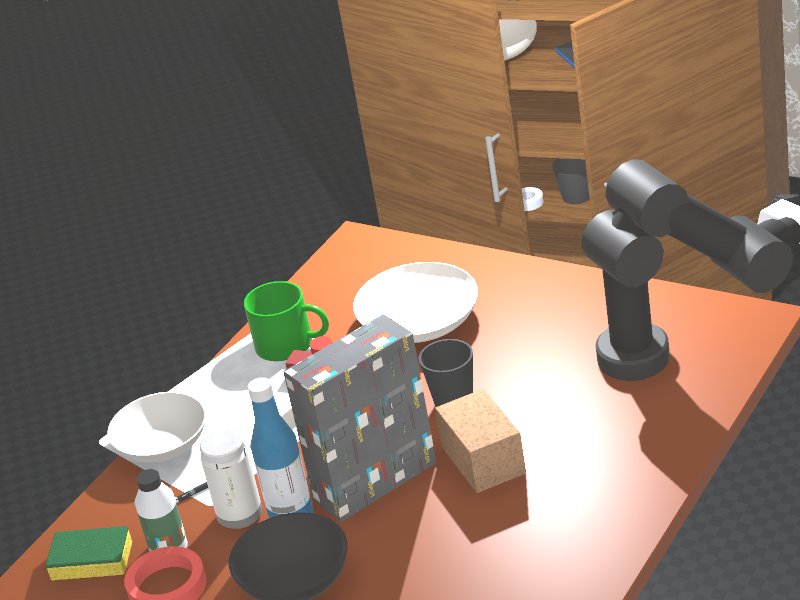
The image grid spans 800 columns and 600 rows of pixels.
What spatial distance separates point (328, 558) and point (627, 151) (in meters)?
1.322

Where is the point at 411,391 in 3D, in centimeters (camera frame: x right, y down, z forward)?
(1.5, 12.0, 248.8)

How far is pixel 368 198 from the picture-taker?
4.471 m

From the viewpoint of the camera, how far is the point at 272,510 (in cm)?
247.7

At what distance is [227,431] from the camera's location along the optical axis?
8.162 ft

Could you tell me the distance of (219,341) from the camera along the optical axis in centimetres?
408.3

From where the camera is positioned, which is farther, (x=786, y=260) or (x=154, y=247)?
(x=154, y=247)

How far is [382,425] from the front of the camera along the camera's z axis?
247.9 cm

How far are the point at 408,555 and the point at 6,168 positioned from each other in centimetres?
271.8

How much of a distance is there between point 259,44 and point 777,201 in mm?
2717

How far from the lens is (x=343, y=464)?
8.079 feet

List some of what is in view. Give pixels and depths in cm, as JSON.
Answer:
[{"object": "jar", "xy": [230, 479], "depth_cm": 246.9}, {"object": "bottle", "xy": [276, 455], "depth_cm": 241.7}]

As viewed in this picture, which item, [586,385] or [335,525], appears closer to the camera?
[335,525]

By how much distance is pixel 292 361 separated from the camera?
2760 mm

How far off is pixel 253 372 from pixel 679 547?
95.2 cm

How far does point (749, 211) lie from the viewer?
12.288 feet

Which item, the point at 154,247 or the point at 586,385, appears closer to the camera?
the point at 586,385

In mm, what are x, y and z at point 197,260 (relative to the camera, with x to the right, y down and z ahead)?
(-466, -91, 4362)
